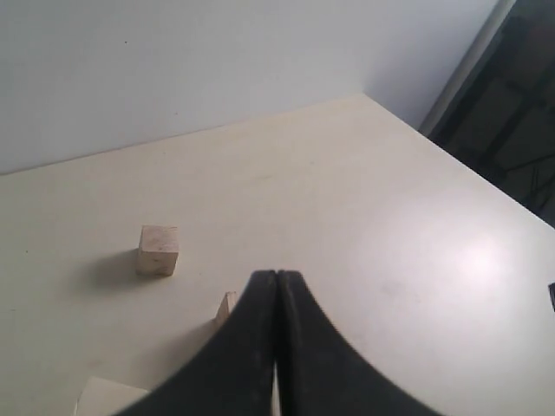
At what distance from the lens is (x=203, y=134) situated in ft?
2.35

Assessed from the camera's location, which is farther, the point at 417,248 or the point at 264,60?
the point at 264,60

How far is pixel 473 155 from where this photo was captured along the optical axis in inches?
92.46

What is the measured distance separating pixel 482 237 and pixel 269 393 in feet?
2.52

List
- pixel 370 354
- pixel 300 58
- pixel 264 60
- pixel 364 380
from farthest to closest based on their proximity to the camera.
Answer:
1. pixel 300 58
2. pixel 264 60
3. pixel 370 354
4. pixel 364 380

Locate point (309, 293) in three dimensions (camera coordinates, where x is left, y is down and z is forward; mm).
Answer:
(-8, 24, 100)

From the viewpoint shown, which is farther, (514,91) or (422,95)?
(514,91)

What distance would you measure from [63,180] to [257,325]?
535 millimetres

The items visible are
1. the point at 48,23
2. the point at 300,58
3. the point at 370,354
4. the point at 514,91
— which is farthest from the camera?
the point at 514,91

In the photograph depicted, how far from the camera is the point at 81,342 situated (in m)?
0.40

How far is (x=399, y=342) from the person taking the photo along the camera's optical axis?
1.690ft

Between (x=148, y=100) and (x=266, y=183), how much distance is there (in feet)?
0.70

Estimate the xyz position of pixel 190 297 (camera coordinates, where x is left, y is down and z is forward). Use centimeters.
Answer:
(9.4, 12.1, 47.4)

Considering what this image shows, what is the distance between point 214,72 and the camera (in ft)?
2.17

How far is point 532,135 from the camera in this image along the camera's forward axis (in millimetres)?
2205

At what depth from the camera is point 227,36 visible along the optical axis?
0.63 m

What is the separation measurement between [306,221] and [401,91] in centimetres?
68.2

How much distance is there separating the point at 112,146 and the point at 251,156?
217mm

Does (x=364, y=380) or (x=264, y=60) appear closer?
(x=364, y=380)

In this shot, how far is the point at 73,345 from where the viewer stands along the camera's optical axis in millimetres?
399

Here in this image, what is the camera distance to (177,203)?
579 millimetres

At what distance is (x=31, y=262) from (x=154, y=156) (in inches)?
9.32

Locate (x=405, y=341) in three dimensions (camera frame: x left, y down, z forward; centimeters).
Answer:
(-15.7, 18.4, 52.0)
